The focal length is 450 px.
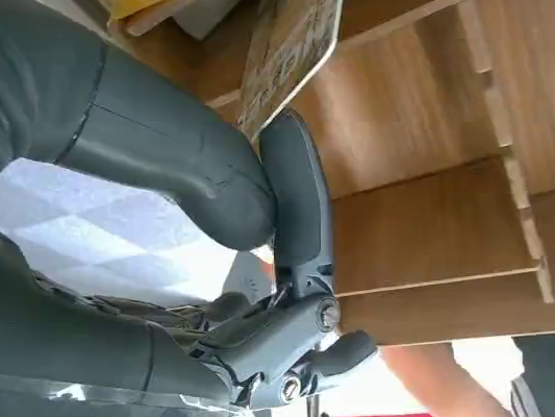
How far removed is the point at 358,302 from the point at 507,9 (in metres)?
0.139

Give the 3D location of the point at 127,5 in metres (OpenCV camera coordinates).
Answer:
(-0.047, -0.063, 0.145)

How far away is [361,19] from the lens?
0.126 meters

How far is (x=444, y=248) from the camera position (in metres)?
0.183

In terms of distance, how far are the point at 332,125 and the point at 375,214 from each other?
0.152ft

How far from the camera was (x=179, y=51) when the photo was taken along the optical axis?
171mm

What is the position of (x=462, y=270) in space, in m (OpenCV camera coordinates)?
(0.074, 0.025, 0.174)

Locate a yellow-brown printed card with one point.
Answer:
[294, 34]

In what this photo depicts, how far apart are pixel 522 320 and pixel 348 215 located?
0.089 meters

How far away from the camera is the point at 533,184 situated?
0.193 meters

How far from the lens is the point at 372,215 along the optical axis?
0.212 metres

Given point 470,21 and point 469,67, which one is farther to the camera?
point 469,67

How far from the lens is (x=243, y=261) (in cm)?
143.2

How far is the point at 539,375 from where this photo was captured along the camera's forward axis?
74.9 cm

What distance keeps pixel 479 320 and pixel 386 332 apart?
42mm

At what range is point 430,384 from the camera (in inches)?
26.38

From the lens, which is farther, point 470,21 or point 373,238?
point 373,238
